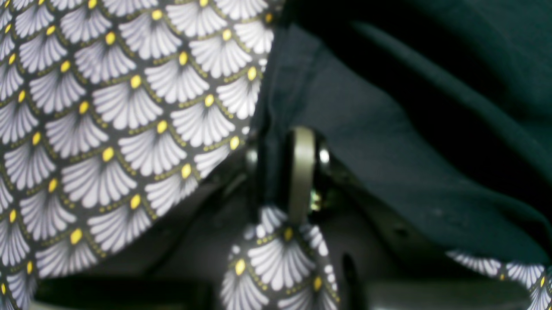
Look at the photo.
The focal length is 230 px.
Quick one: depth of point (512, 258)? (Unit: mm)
Roughly 110 mm.

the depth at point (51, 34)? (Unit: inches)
It's about 4.9 in away.

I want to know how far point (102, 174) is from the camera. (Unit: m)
It's 0.115 m away.

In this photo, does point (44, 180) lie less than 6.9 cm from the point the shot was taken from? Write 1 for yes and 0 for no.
0

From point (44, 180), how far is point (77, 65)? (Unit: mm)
Close to 62 mm.

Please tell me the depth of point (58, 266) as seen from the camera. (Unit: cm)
Roughly 10.7 cm.

